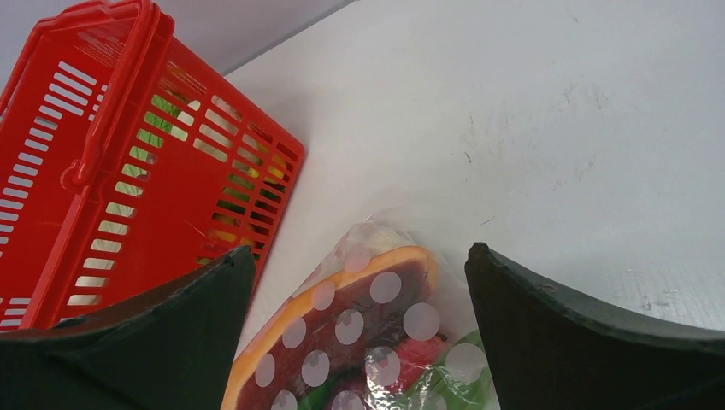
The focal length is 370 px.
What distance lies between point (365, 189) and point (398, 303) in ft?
0.58

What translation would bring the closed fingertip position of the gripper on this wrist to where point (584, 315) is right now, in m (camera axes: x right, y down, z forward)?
(0.048, 0.005, -0.072)

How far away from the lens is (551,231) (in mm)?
310

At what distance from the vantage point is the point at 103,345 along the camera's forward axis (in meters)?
0.06

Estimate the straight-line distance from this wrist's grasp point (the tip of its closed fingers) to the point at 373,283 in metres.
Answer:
0.14

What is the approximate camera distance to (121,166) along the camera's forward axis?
28.5 cm

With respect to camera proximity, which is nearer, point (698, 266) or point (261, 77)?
point (698, 266)

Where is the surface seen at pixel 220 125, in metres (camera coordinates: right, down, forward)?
(-0.141, -0.081, 0.363)

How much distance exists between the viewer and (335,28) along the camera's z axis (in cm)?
52.6

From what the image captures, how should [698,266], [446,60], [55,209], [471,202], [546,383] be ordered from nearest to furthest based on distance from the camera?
[546,383], [698,266], [471,202], [446,60], [55,209]

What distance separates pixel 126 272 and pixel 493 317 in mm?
316

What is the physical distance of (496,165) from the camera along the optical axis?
0.35 m

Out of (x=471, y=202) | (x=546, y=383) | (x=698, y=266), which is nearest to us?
(x=546, y=383)

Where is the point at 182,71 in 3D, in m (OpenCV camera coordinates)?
(-0.155, -0.117, 0.314)

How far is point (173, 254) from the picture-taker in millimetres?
351

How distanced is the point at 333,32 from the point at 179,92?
0.28m

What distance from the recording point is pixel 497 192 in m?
0.34

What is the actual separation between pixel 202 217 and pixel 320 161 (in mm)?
162

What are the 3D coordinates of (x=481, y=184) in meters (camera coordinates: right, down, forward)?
(0.113, -0.022, 0.351)

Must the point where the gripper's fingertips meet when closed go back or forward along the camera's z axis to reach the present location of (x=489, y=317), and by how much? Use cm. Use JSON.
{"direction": "back", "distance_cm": 2.7}

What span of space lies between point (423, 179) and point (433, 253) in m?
0.08

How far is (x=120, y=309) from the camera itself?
0.267 ft

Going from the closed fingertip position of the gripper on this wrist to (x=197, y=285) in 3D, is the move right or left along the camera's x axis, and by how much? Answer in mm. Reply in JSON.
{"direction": "left", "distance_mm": 43}

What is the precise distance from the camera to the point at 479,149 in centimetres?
36.2

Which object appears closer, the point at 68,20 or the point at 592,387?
the point at 592,387

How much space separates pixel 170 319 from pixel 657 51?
39.4cm

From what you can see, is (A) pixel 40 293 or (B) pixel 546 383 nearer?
(B) pixel 546 383
